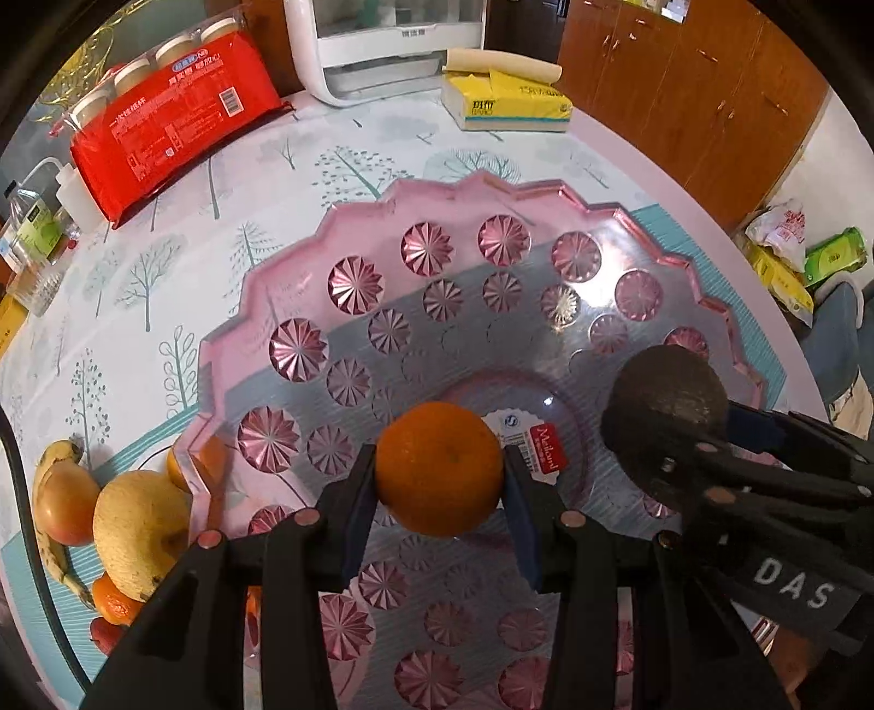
the on-screen vertical direction for getting the yellow tissue pack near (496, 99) to the round orange fruit near (438, 454) is down
the yellow tissue pack is the destination; in depth from the camera, the round orange fruit near (438, 454) goes farther
